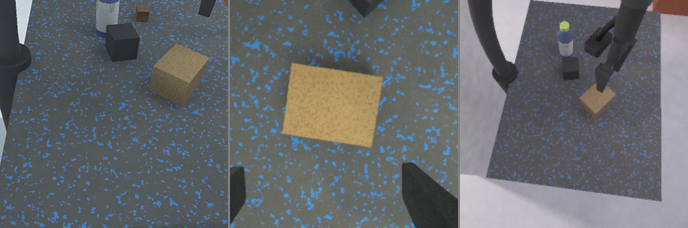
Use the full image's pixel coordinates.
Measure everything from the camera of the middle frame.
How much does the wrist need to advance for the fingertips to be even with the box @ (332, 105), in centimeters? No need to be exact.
Around 12 cm

